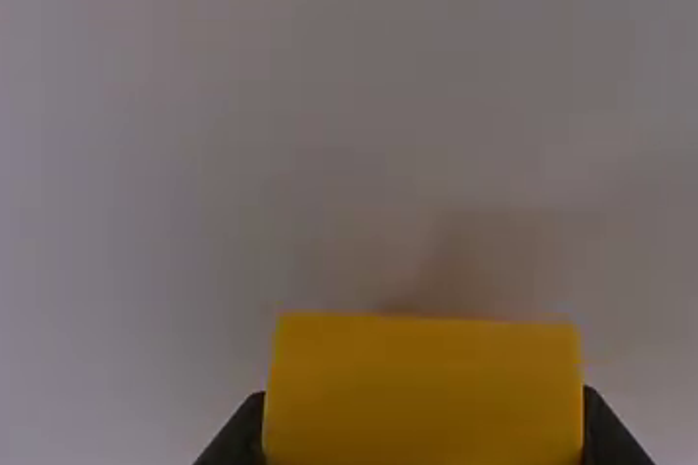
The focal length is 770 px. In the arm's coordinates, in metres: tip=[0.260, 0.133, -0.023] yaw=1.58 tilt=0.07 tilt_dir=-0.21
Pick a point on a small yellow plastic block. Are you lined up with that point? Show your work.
Small yellow plastic block: at (425, 428)
Where the gripper would land: (424, 434)
Offset right in the picture: about 0.000 m
Offset up in the picture: about 0.015 m
Picture right, in the arm's axes = (cos(yaw), sin(yaw)) = (cos(1.58), sin(1.58)) = (-0.009, 1.000)
Picture up, in the arm's axes = (-sin(yaw), cos(yaw)) = (-1.000, -0.009)
Move = offset right * picture right + offset up * picture up = 0.000 * (-0.009, 1.000) + 0.015 * (-1.000, -0.009) = (-0.015, 0.000) m
Target = tip + move = (0.260, 0.133) + (-0.015, 0.000) = (0.245, 0.133) m
Length of the move = sqrt((-0.015)^2 + 0.000^2) = 0.015 m
Lined up (within 0.02 m)? 0.015 < 0.02, so yes
